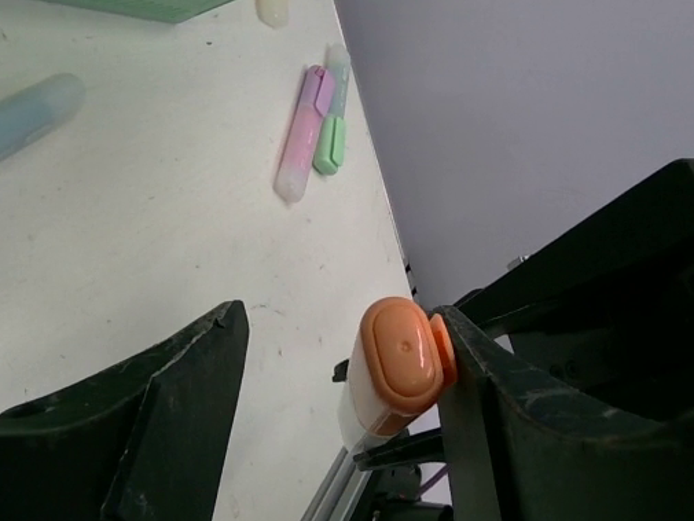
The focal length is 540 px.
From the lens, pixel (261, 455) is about 0.329 m away.
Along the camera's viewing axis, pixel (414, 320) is 0.115 m out.
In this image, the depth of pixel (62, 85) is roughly 0.211 m.
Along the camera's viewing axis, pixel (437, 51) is 0.525 m out.
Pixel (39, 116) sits 0.202 m from the camera.
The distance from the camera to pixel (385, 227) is 0.527 m.
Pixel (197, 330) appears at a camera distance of 0.119 m.
